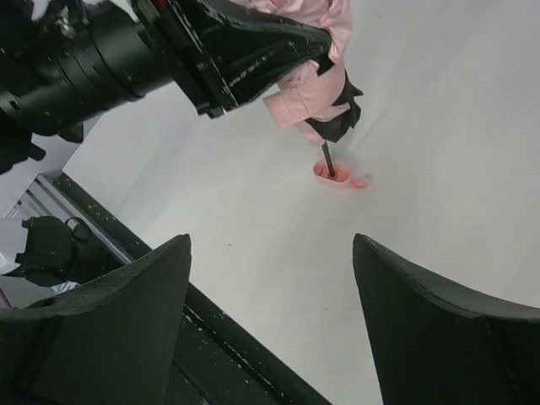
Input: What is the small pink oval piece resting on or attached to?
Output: The small pink oval piece is on the plain white surface.
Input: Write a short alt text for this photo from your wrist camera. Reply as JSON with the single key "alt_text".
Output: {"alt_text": "A black robot arm with a pink-covered gripper reaches toward a small pink piece on a white surface, with dark gripper fingers in the foreground."}
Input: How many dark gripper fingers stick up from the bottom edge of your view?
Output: Two dark gripper fingers stick up from the bottom edge.
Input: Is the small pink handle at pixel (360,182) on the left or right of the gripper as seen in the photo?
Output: Pretty sure it's right.
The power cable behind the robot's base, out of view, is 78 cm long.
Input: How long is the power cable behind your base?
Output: 78 cm
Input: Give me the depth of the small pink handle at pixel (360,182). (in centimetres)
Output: About 45.1 cm.
